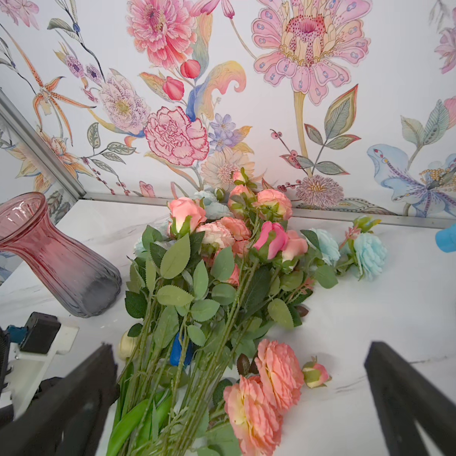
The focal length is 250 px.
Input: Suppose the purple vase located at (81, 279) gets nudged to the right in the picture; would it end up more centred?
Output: yes
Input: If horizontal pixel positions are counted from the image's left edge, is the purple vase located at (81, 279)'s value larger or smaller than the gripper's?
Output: smaller
